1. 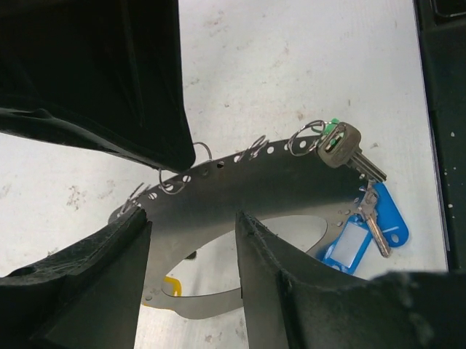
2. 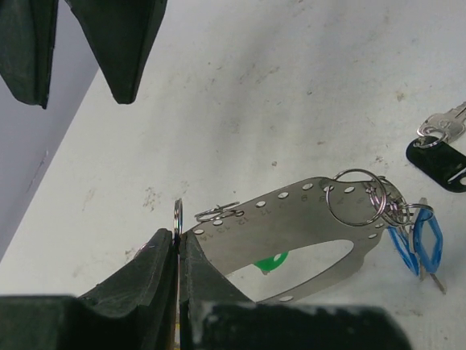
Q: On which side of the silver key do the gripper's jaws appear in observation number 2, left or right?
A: left
